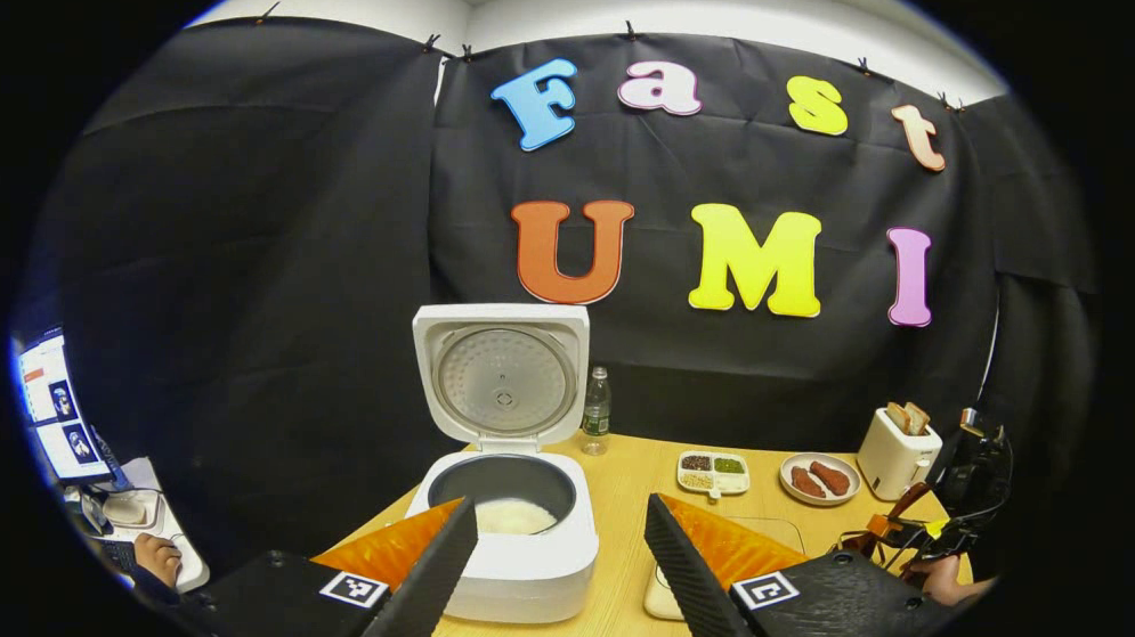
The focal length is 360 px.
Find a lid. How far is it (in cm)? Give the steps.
Position in the image: (502, 352)
Edge pixels: (421, 377), (583, 377)
Apparent span = 583 - 421 = 162 px
Real span ~ 21.5 cm
Depth = focal length * real span / apparent span = 360 * 21.5 / 162 = 47.8 cm
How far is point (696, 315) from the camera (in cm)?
79.4
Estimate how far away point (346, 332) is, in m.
0.734
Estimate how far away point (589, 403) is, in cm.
72.5
